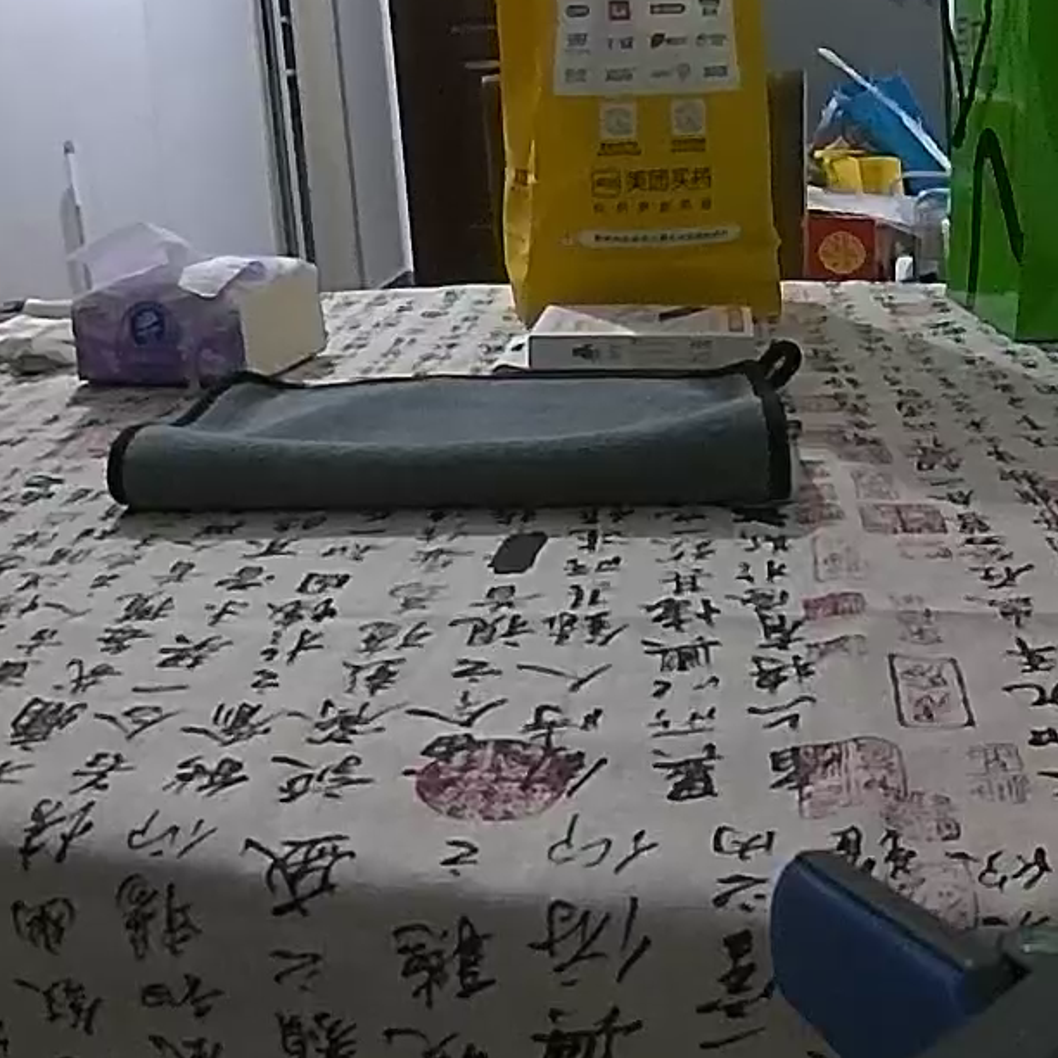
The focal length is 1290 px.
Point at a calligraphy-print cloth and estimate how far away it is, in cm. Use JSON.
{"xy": [370, 851], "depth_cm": 30.3}
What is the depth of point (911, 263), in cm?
210.7
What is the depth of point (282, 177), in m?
4.00
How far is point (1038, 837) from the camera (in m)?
0.27
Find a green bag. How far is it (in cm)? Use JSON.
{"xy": [1051, 196], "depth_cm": 69.1}
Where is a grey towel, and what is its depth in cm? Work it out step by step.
Pixel: (611, 445)
Edge pixels: (110, 464), (788, 422)
Apparent size = sqrt((788 - 110)^2 + (464 - 422)^2) = 679 px
Real size: about 28.5 cm
Distance = focal length * real size / apparent size = 1290 * 28.5 / 679 = 54.1 cm
